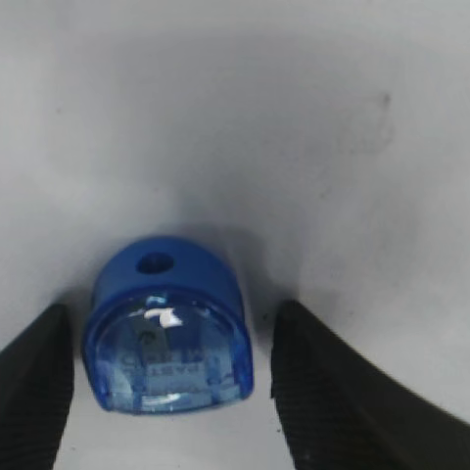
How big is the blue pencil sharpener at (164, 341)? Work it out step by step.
True size ≈ 4.1 cm
Edge pixels: (148, 239), (176, 411)
Size in the image = √((176 − 148)² + (411 − 239)²) = 174 px
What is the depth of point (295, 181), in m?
0.10
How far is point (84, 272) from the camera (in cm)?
11.3
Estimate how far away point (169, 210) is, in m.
0.10
